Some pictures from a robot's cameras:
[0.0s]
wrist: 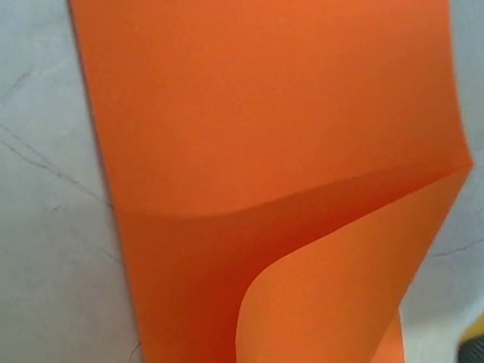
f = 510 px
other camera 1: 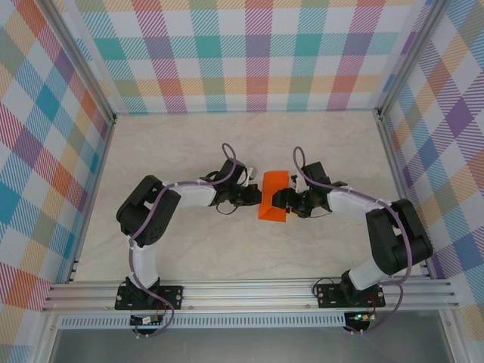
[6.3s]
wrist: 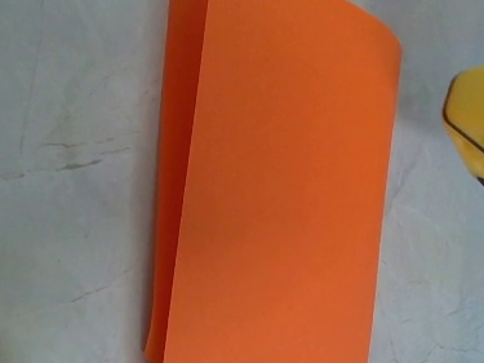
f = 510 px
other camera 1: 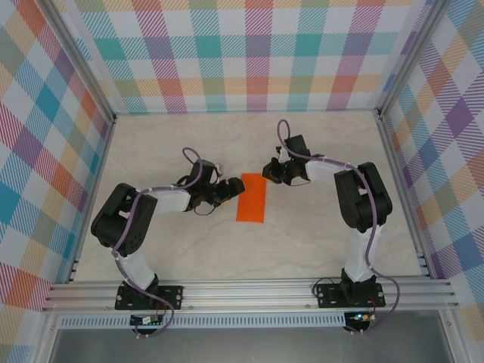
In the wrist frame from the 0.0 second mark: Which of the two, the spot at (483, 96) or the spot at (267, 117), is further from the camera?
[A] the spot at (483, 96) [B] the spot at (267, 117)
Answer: [A]
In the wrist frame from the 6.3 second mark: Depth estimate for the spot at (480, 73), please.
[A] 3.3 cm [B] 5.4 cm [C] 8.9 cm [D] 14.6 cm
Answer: [D]
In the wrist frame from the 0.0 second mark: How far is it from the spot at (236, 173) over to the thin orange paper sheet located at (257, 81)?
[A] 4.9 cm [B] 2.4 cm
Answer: [B]
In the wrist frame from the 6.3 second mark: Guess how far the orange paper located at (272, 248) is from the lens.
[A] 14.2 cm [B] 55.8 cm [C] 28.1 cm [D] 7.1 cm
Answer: [A]
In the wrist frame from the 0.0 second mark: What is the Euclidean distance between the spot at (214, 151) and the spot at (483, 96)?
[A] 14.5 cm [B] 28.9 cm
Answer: [A]
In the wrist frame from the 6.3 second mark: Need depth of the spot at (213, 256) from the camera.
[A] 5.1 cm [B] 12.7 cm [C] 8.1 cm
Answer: [B]
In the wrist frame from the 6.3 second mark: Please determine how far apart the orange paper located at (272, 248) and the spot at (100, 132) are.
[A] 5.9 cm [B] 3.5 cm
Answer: [A]
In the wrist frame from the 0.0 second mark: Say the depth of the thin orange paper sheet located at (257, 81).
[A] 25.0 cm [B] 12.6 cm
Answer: [B]
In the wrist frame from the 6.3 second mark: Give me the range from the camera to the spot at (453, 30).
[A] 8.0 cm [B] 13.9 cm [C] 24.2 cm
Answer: [C]
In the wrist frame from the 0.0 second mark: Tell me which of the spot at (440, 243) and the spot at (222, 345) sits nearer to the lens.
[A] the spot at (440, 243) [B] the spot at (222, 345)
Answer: [B]
